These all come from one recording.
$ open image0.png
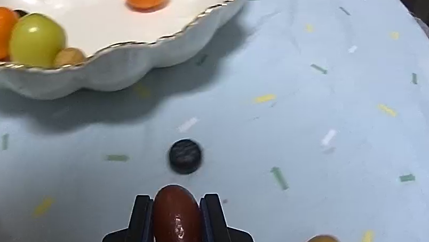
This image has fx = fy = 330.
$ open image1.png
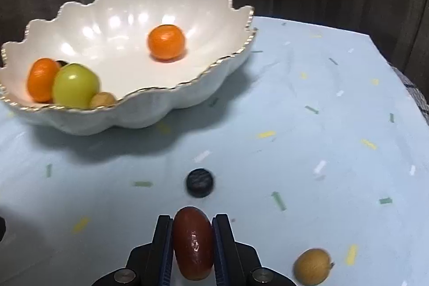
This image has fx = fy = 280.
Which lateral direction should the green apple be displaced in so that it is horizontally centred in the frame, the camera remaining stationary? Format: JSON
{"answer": "right"}
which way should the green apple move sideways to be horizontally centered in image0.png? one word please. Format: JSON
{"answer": "right"}
